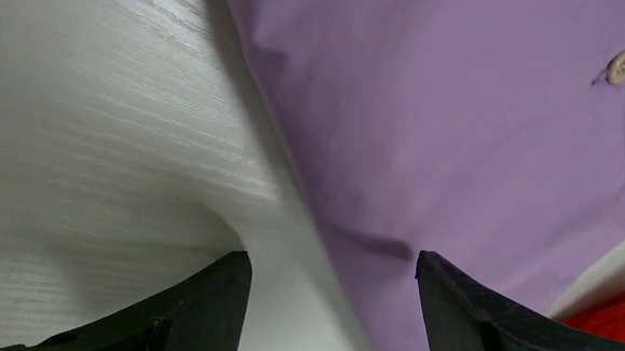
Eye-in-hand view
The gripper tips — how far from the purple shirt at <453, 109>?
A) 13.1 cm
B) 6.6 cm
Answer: B)
